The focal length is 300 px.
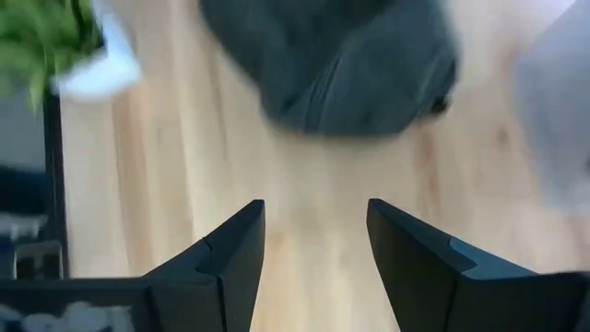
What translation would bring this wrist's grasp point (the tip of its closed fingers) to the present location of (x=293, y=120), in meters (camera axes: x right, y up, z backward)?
(-0.011, 0.056, -0.135)

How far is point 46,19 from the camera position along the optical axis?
0.219m

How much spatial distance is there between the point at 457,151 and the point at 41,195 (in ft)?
1.418

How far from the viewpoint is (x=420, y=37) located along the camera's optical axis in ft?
0.756

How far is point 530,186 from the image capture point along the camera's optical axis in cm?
27.1

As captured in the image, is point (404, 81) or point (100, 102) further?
point (100, 102)

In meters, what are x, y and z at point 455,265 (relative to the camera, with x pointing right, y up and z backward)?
(0.033, -0.020, -0.061)

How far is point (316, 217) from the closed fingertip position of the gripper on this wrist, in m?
0.184

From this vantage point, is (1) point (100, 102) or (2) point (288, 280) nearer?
(2) point (288, 280)

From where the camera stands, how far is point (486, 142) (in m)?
0.280

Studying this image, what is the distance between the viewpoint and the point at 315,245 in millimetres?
288

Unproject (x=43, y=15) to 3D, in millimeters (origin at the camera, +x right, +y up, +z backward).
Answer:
(-183, 110, -217)

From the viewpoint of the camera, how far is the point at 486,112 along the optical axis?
283 mm

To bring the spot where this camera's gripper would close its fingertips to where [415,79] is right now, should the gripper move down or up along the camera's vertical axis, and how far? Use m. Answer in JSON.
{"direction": "up", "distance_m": 0.085}

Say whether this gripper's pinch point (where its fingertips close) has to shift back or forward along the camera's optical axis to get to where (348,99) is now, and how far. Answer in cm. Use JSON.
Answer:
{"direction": "forward", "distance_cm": 11.8}

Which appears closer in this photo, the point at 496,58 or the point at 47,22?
the point at 47,22

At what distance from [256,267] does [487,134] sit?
0.277 m

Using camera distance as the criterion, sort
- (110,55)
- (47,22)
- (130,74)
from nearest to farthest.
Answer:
(47,22)
(110,55)
(130,74)

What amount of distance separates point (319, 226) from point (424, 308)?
220 millimetres

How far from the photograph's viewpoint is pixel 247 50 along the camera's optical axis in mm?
295

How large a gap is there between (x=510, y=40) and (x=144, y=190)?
39.6 cm

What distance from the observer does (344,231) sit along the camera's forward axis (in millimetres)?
286

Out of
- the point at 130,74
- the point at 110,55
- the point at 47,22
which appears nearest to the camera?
the point at 47,22

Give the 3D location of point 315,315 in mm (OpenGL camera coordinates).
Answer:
(20, -140, -280)

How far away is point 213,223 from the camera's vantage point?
0.989 feet

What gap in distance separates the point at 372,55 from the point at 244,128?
0.144m

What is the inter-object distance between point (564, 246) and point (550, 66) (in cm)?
16.6
